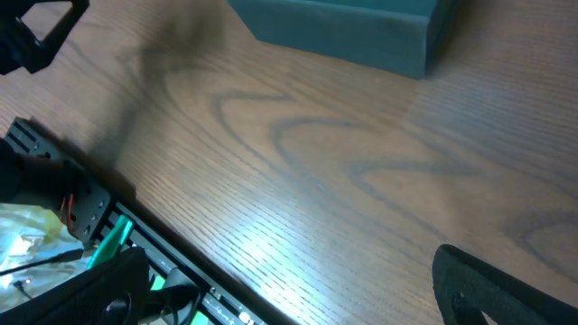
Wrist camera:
Q1. What depth does the camera see the container seen at (352, 27) at?
A1. 24.6 cm.

Q2. What depth does the camera see the spot at (130, 265) at?
A2. 8.6 cm.

Q3. What depth does the camera see the spot at (343, 69) at?
A3. 31.6 cm.

